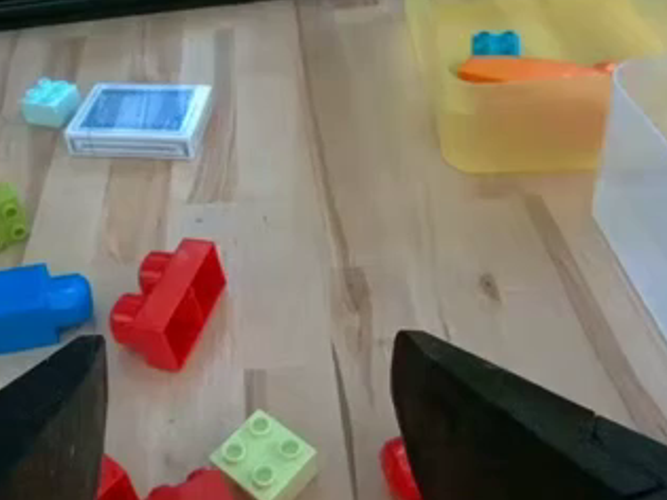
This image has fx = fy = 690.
Seen from the camera, the point at (121,253) lies at a depth of 39 centimetres.
The point at (361,153) appears at a camera distance of 46 centimetres.
Measured from the camera, the point at (229,138) is 47 centimetres away.
The scene depth at the point at (585,460) is 7 centimetres.
Comparing how far the point at (344,263) and the point at (178,83) are from the camera, the farther is the point at (178,83).
From the look of it, the point at (483,301) is 37 centimetres from the camera.
